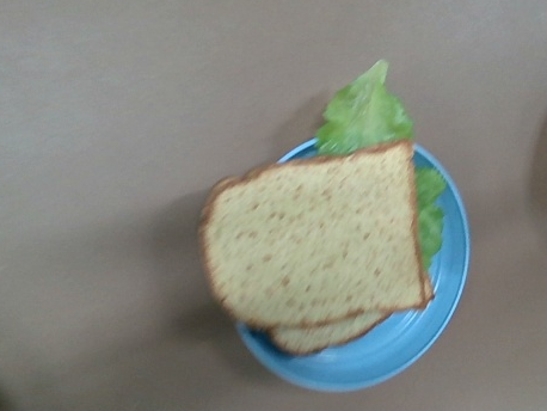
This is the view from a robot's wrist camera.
- The toast slice at 311,239 — how wide is it in reality?
1) 1.567 meters
2) 0.721 meters
3) 0.153 meters
4) 0.332 meters
- 3
